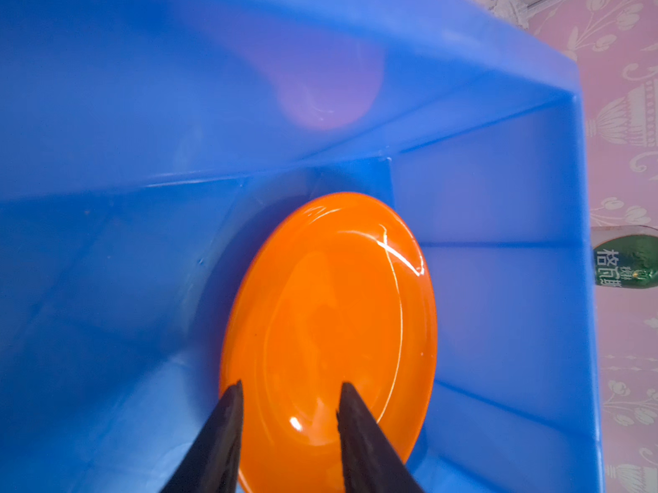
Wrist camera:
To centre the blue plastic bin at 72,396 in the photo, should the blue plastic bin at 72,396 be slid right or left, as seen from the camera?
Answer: right
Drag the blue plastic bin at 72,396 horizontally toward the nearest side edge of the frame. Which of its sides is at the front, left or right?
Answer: left
